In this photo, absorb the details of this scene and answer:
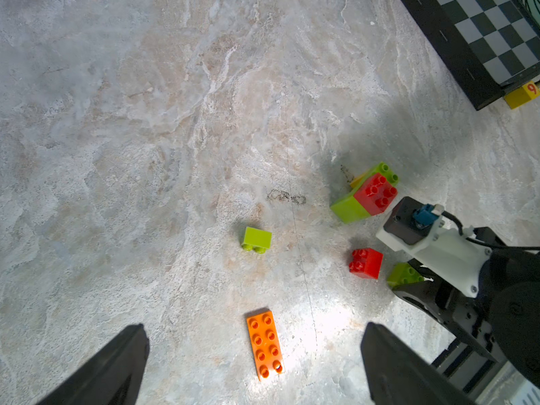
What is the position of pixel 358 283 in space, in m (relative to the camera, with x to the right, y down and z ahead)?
(0.119, 0.102, 0.316)

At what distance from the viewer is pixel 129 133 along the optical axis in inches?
11.34

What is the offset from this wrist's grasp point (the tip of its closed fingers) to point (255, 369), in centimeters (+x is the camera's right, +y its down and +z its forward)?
(-1.1, 13.1, 16.9)

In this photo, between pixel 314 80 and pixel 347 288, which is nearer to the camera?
pixel 347 288

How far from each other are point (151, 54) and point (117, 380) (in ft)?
1.239

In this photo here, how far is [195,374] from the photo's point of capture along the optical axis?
24.7cm

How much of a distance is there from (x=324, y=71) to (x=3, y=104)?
1.460 ft

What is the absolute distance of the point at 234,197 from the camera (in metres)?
0.301

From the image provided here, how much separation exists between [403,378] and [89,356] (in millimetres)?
299

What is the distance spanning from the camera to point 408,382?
0.070m

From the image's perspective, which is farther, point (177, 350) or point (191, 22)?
point (191, 22)

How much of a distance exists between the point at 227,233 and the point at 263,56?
267mm

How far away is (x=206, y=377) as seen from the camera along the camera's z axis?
0.249 meters

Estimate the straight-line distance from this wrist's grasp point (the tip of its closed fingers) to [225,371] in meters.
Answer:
0.211

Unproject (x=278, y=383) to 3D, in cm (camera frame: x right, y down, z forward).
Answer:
(1.0, 20.0, 26.6)

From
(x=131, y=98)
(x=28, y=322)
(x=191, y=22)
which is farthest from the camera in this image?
(x=191, y=22)

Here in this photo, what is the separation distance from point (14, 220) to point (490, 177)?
68.2 cm

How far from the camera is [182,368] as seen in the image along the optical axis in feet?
0.804

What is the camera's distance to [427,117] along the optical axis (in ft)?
1.342

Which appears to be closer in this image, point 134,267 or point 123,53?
point 134,267

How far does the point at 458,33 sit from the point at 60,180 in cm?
64.4

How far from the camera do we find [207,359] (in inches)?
9.95

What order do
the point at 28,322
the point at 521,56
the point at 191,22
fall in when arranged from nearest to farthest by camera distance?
1. the point at 28,322
2. the point at 191,22
3. the point at 521,56

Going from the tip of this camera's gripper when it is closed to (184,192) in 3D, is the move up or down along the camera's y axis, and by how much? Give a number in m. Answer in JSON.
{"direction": "up", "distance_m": 0.063}

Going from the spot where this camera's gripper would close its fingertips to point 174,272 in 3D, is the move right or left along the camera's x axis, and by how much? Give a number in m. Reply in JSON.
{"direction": "left", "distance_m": 0.107}

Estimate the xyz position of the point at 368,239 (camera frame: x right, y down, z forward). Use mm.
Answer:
(138, 50, 332)

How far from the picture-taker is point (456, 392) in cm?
6.4
